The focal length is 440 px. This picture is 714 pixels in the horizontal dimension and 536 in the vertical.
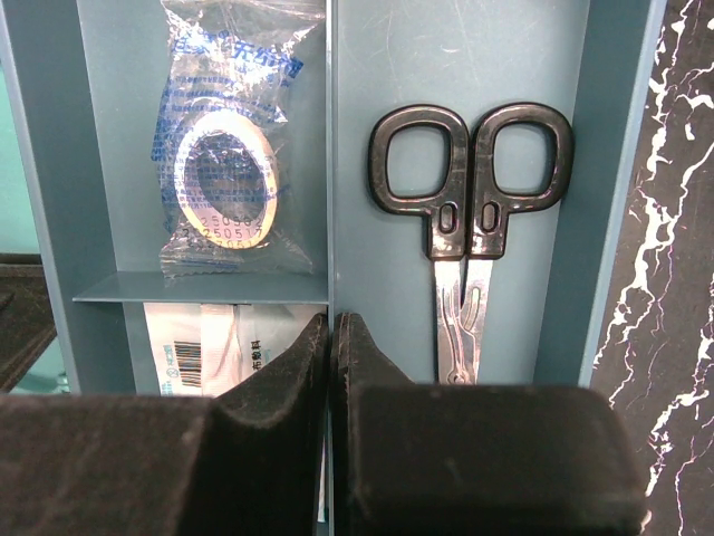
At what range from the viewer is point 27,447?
3.1cm

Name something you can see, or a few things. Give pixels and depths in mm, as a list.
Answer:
- barcoded packet (212, 348): 142 mm
- bagged tape roll (229, 166): 122 mm

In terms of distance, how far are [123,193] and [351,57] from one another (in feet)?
0.259

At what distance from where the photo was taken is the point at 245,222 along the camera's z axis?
127 mm

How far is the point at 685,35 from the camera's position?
0.281 meters

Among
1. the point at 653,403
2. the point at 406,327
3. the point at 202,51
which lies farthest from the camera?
the point at 653,403

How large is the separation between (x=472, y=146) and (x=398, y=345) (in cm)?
7.0

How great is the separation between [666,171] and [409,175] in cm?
25.3

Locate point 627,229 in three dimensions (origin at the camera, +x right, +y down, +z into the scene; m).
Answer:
(0.186, -0.029, 0.300)

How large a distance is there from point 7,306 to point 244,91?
5.10 inches

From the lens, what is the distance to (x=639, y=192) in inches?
11.67

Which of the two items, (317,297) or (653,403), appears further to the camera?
(653,403)

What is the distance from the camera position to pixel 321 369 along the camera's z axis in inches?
4.40

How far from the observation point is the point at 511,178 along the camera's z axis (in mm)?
138

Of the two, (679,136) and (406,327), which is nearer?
(406,327)

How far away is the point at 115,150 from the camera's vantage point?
12.8 centimetres

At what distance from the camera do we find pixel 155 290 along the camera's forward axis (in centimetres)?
12.8

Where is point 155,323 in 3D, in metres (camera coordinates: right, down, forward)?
(-0.064, 0.016, 0.138)
